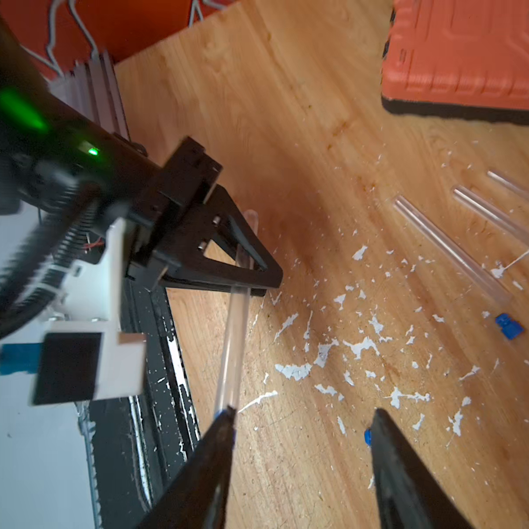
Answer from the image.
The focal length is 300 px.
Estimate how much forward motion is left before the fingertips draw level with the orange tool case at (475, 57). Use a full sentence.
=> Counting only the direction the gripper points, the orange tool case at (475, 57) is ahead of the jaw tips by 32.4 cm.
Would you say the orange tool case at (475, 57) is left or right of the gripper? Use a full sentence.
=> With the gripper as reference, the orange tool case at (475, 57) sits to the right.
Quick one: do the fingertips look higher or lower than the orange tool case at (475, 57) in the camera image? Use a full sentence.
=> The fingertips are lower in the camera image.
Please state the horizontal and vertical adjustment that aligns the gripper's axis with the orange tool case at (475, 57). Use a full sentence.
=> The in-plane displacement from the gripper axis to the orange tool case at (475, 57) amounts to 18.8 cm right and 12.6 cm up.
